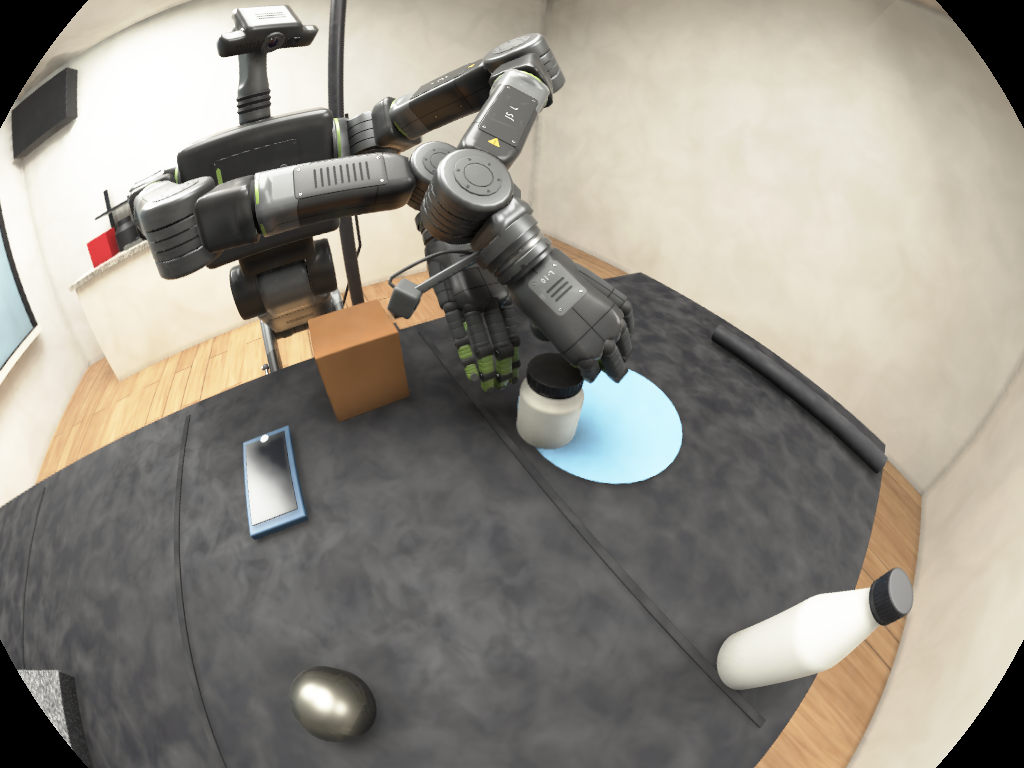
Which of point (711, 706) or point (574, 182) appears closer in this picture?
point (711, 706)

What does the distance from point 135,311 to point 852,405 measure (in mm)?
4805

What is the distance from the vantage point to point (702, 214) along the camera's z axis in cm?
200.8

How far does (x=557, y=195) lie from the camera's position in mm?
3173

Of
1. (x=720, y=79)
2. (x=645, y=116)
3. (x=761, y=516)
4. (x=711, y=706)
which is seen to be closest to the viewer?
(x=711, y=706)

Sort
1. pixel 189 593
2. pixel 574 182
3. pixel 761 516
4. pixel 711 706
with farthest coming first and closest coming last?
pixel 574 182 → pixel 761 516 → pixel 189 593 → pixel 711 706

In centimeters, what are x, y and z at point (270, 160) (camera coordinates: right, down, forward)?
(-39.9, -36.9, 38.5)

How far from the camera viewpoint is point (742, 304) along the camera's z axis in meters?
2.008

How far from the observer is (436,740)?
0.153 meters

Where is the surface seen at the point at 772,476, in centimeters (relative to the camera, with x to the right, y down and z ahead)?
(34.3, 12.2, 35.3)

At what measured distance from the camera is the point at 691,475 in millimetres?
359

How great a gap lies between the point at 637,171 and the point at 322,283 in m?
2.649

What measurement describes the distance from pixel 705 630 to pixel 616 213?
307.6 centimetres

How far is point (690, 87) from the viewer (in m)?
1.562

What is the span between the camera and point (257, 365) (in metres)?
1.607

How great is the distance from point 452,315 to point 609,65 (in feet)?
10.548

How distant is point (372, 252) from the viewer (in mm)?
2246

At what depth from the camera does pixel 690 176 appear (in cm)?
194.7

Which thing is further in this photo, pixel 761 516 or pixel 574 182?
pixel 574 182

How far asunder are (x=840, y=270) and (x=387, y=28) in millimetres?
3761

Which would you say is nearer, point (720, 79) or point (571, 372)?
point (571, 372)

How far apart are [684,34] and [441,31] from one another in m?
2.017

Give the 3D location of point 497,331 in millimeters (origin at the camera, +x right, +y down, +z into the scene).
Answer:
(-14, -52, 341)
